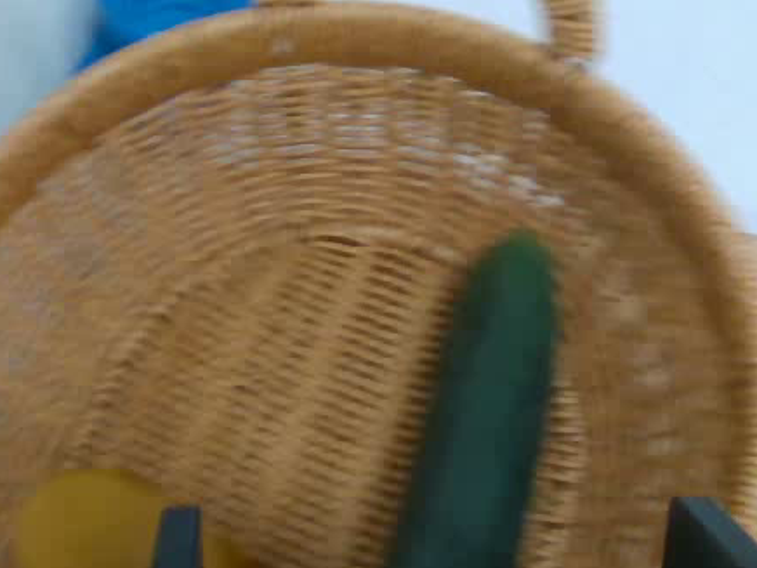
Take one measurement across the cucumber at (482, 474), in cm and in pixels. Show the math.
Physical size ≈ 3.3 cm
Edges: (418, 458), (532, 488)
Apparent size = sqrt((532 - 418)^2 + (488 - 458)^2) = 118 px
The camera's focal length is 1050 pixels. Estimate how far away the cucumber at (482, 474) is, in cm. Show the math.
Distance = focal length * physical size / apparent size = 1050 * 3.3 / 118 = 29.4 cm
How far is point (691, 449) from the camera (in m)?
0.29
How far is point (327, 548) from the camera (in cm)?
34.5
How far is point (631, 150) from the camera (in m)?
0.31
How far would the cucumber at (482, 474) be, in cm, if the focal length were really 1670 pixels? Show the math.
Distance = focal length * physical size / apparent size = 1670 * 3.3 / 118 = 46.7 cm
